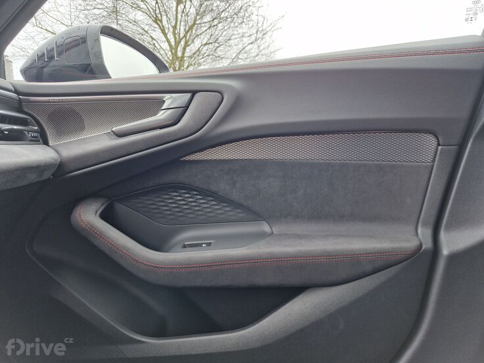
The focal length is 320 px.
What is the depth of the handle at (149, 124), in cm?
67.5
